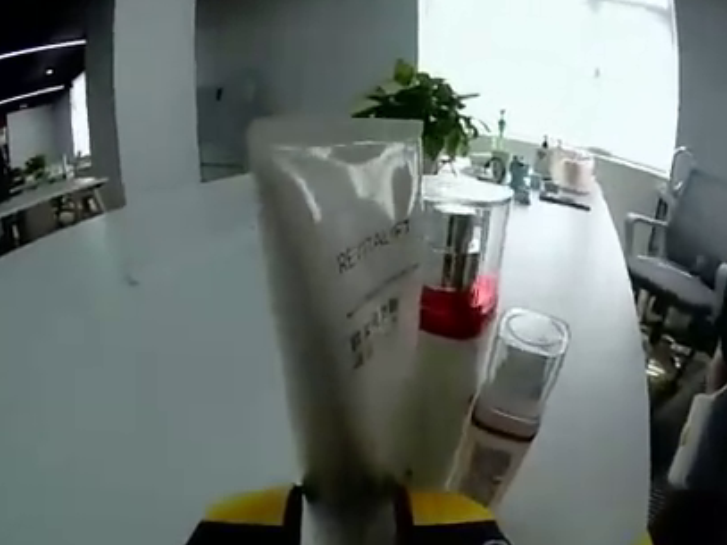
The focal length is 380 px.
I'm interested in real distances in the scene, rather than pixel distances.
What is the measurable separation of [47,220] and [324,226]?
4.971 metres

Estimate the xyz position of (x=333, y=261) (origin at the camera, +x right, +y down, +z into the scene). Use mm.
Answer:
(-6, -2, 74)

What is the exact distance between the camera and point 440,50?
7.112ft

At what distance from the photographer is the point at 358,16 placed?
2.234 meters

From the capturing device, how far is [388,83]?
3.761 ft

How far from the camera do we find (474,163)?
1.280m

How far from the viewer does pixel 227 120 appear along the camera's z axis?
301.7 centimetres

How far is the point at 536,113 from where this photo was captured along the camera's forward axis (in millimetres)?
2049

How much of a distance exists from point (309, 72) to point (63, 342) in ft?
8.995

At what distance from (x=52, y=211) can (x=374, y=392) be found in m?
5.013

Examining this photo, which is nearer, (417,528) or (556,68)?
(417,528)

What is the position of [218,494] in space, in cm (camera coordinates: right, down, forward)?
(-8.3, 12.6, 17.8)

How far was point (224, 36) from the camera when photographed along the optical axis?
2.734 meters

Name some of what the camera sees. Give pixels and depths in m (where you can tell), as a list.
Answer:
- small clear-capped bottle (524,376)
- white tube (342,288): 0.077 m
- potted plant (422,102): 1.011 m
- white table (74,399): 0.233 m
- office chair (683,245)
- red band (461,288)

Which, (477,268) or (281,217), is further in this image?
(477,268)

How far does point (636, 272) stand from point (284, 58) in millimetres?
2730

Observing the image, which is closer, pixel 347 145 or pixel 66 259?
pixel 347 145

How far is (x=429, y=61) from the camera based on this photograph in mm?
2228
